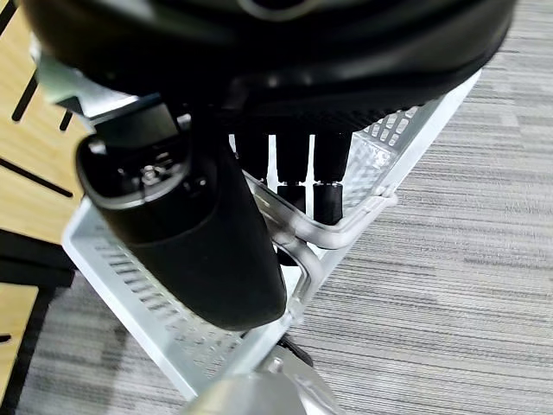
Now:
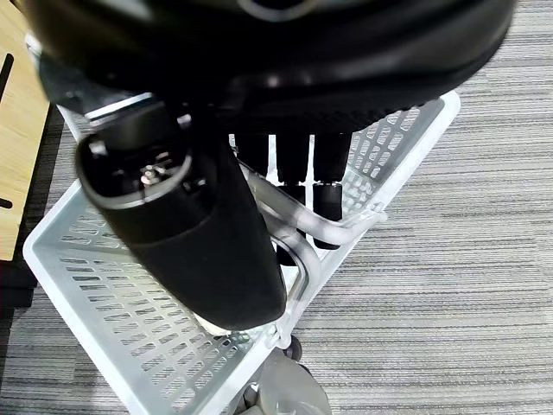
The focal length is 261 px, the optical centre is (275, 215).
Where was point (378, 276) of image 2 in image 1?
[392, 307]
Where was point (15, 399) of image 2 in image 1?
[43, 371]
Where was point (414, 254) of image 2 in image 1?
[430, 291]
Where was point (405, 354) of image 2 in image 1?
[411, 386]
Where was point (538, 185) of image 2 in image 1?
out of view
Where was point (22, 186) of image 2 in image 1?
hidden
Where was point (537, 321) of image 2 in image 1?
[542, 372]
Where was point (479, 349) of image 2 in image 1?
[482, 392]
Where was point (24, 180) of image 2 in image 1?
hidden
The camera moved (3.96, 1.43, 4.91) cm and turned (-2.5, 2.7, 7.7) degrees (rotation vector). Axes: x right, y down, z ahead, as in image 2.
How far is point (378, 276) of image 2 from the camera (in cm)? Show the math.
Match in image 1: (392, 307)
Lens distortion: small
With the camera's turn undone = (392, 307) rotated by (2.5, -2.7, -7.7) degrees = (386, 278)
Parallax in x = 386 − 378 = 8 px, too small to triangulate
Estimated depth ≈ 55.4 cm
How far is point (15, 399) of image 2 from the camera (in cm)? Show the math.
Match in image 1: (43, 371)
Lens distortion: too large to triangulate
Estimated depth ≈ 53.3 cm
